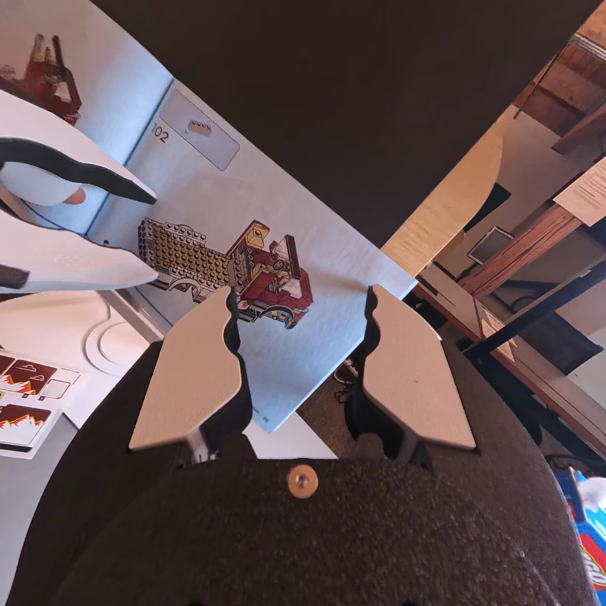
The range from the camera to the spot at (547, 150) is 4450 millimetres.
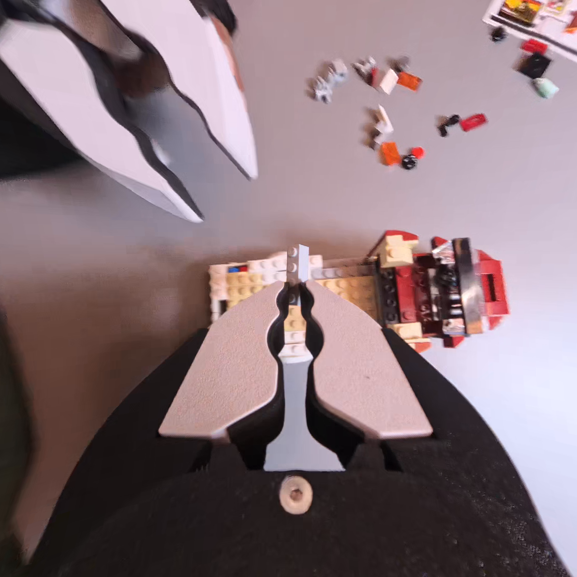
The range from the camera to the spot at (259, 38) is 233 millimetres.
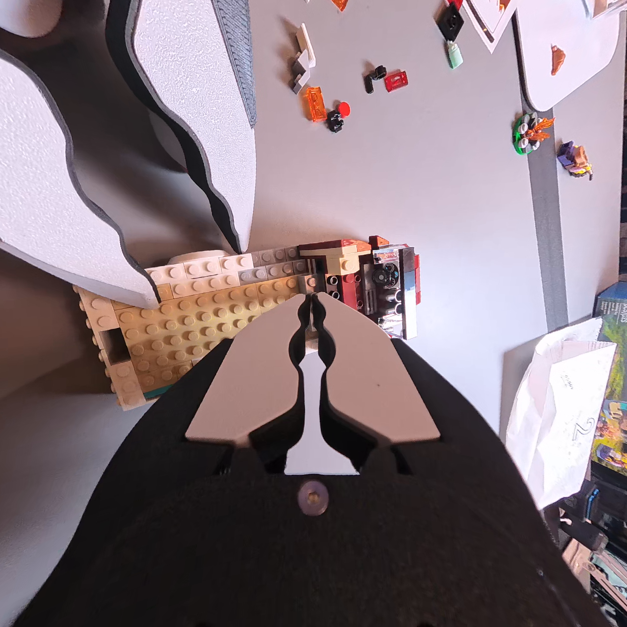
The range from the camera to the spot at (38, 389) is 126 millimetres.
